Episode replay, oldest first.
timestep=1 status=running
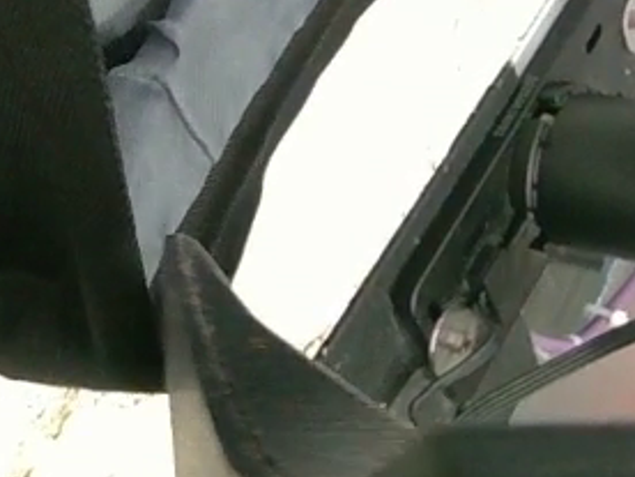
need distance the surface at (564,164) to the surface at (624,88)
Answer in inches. 3.7
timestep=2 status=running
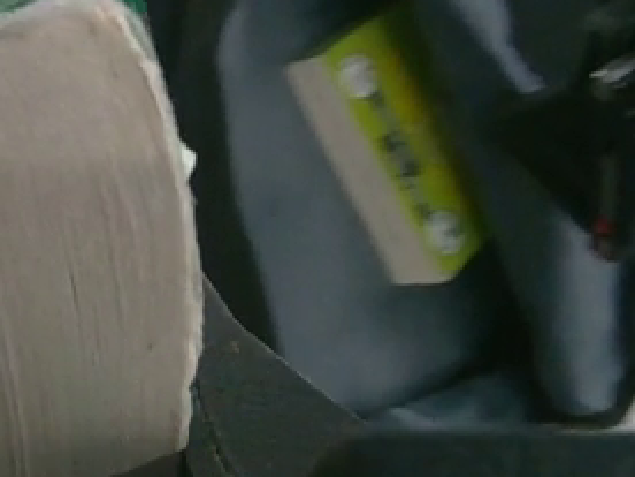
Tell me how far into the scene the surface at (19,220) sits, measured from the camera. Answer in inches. 2.7
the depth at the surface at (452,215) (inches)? 20.8
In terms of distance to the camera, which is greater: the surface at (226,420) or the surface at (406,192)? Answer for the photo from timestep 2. surface at (406,192)
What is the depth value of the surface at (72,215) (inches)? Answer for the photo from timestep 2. 2.7
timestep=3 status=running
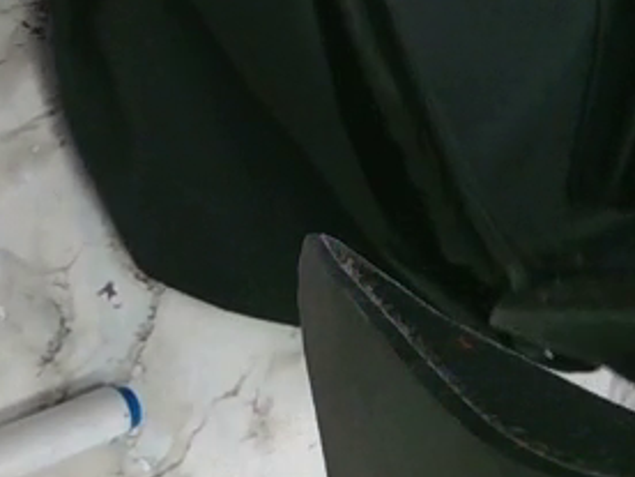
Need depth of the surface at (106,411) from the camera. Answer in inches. 11.2
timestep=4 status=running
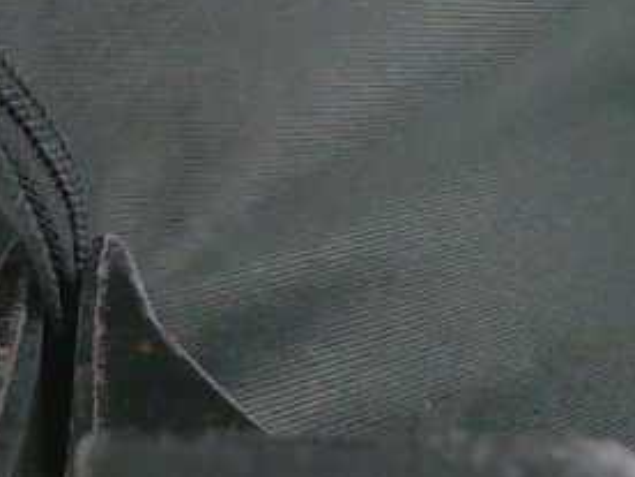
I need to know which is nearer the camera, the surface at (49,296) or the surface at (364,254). surface at (49,296)
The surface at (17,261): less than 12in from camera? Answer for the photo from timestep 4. yep
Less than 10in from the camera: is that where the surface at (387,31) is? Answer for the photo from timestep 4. yep
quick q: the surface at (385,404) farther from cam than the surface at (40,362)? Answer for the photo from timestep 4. yep
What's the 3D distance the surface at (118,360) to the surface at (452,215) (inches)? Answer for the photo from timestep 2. 18.1
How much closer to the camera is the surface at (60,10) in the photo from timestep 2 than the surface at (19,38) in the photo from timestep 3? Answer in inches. 8.0
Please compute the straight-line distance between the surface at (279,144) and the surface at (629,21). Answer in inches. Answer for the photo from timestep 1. 9.4
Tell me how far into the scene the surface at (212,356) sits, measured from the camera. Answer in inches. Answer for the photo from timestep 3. 13.2
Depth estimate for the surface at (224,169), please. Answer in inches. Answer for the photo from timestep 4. 7.9
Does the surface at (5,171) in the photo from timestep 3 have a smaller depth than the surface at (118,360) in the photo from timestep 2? nope
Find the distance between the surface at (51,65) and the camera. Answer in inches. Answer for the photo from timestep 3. 10.8
